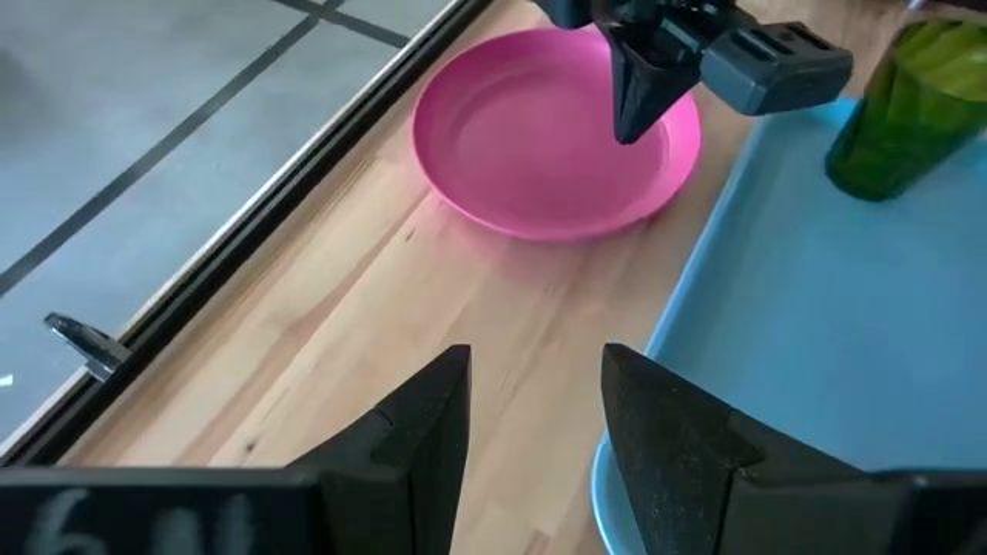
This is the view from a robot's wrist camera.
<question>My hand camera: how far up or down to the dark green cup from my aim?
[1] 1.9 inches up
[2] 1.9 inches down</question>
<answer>1</answer>
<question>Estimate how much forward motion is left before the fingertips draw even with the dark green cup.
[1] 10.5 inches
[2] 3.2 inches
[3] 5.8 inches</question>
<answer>1</answer>
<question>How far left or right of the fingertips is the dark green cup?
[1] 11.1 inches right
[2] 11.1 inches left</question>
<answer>1</answer>
